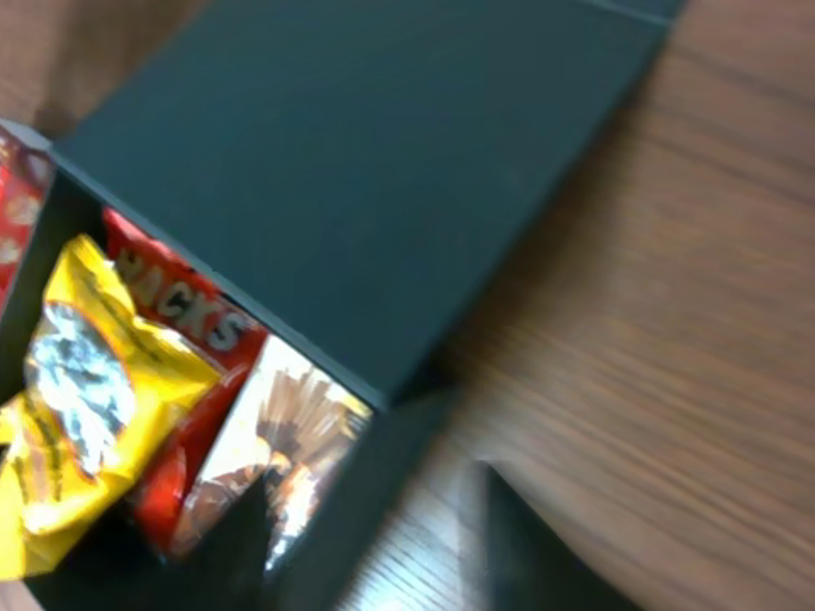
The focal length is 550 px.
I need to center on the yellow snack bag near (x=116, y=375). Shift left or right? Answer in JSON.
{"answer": "left"}
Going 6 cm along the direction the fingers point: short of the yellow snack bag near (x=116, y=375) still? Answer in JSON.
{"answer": true}
